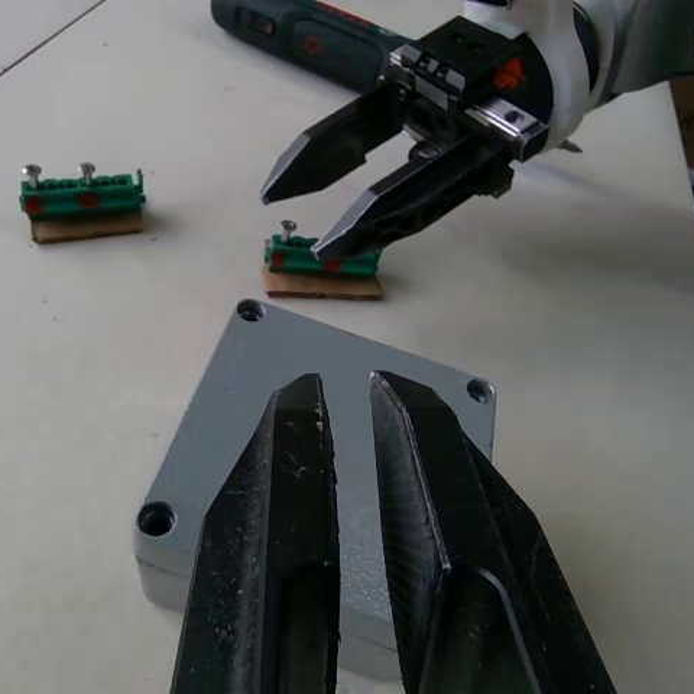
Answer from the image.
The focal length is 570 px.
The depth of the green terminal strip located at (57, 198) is 0.23 m.
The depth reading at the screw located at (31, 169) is 0.22 m.
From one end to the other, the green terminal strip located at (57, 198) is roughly 0.05 m.
